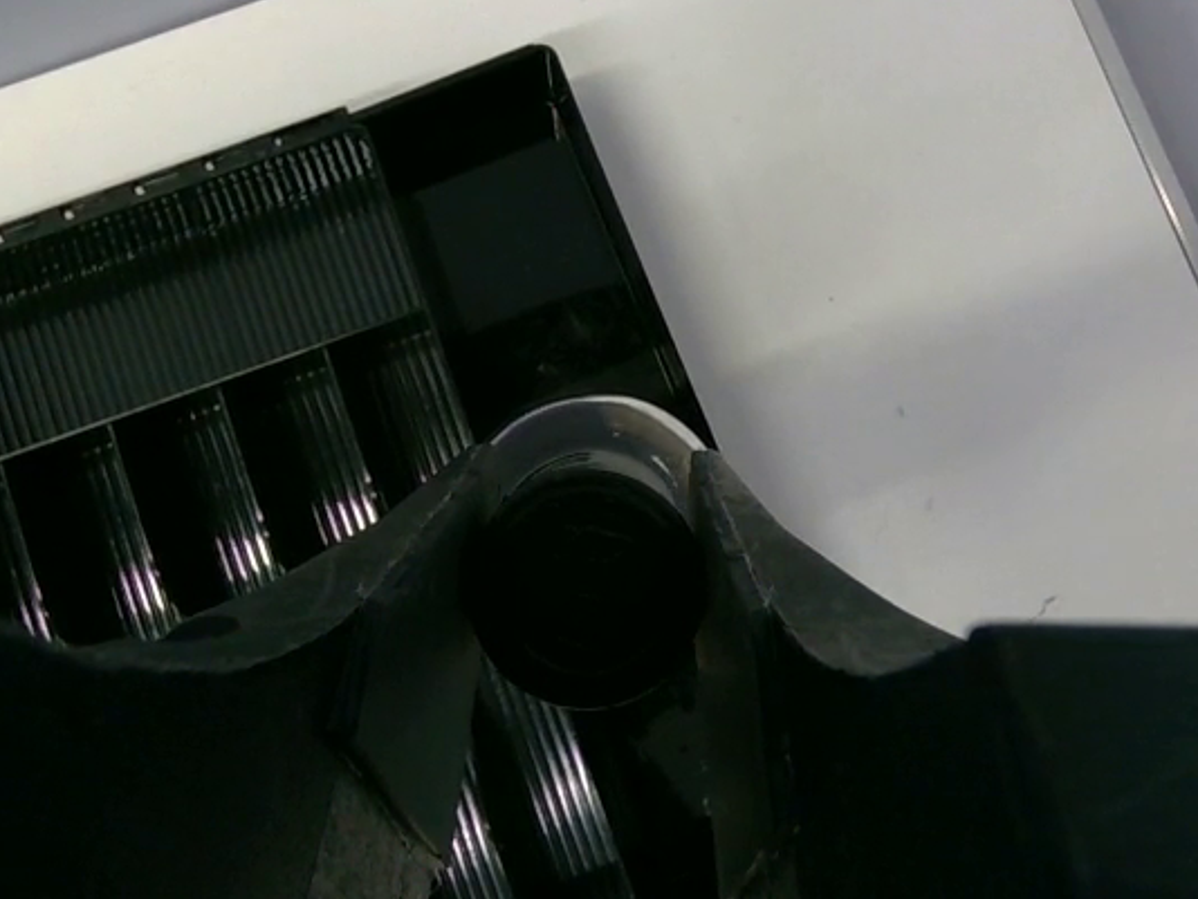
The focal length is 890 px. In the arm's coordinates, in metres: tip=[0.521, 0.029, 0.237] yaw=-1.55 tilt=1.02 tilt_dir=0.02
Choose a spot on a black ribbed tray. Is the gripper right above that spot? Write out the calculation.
Black ribbed tray: at (173, 382)
Spot straight below the gripper: (592, 470)
Offset right in the image ≈ -0.179 m
Offset up in the image ≈ 0.039 m
Image right, in the arm's axes = (cos(yaw), sin(yaw)) = (cos(-1.55), sin(-1.55)) = (0.021, -1.000)
Image up, in the arm's axes = (-sin(yaw), cos(yaw)) = (1.000, 0.021)
Move = offset right · image right + offset up · image up = -0.179 · (0.021, -1.000) + 0.039 · (1.000, 0.021) = (0.035, 0.180) m
Goal = tip + move = (0.521, 0.029) + (0.035, 0.180) = (0.556, 0.209) m
Distance to move = √(0.035² + 0.180²) = 0.183 m
Lined up (within 0.02 m)? 0.183 ≥ 0.02, so no
